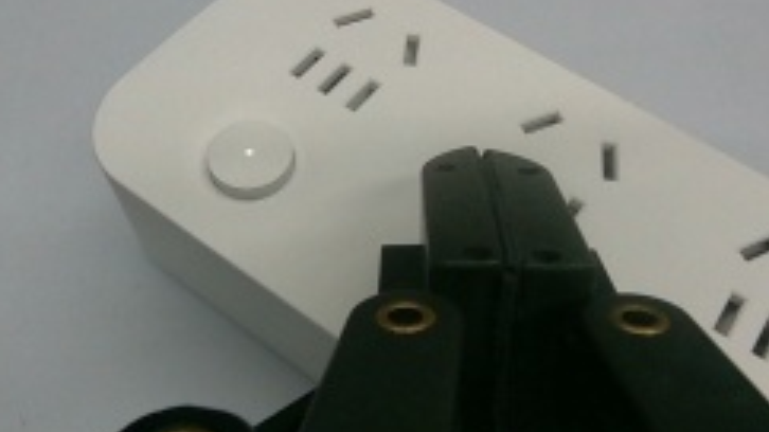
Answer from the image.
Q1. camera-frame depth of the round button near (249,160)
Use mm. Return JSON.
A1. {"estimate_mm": 112}

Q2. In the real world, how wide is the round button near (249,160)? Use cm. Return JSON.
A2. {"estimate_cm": 1.4}

